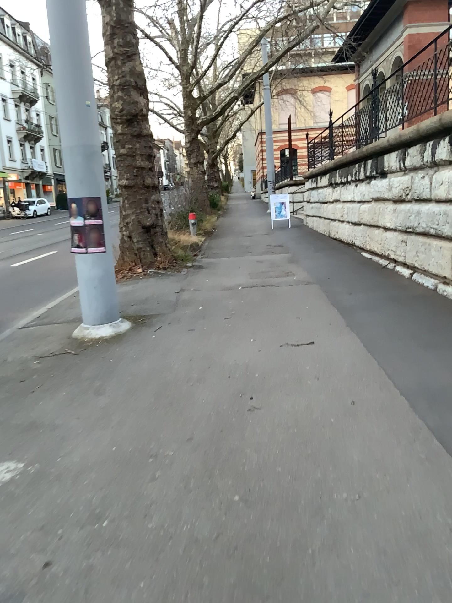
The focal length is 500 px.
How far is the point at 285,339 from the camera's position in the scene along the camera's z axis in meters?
4.83

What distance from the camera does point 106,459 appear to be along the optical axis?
2.96 m

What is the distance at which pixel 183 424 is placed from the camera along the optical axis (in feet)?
10.8

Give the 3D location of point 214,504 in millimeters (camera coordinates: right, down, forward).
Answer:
(-53, 1022, 2453)

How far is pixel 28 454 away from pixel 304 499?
1.74 metres

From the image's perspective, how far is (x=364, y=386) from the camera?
3662 millimetres

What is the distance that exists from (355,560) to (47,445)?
2046 mm

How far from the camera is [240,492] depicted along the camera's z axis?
2529mm

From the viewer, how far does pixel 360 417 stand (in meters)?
3.20

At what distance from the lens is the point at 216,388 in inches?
151

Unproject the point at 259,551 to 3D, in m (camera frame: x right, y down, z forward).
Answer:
(0.14, 1.07, 2.11)

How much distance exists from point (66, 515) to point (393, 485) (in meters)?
1.62

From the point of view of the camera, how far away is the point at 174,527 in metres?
2.31

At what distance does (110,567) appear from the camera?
2.09 meters

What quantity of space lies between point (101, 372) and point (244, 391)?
4.60 ft

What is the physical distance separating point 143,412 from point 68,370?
1.31m

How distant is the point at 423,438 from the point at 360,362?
125 cm

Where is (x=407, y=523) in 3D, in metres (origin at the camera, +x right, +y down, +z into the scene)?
(0.80, 1.00, 2.19)
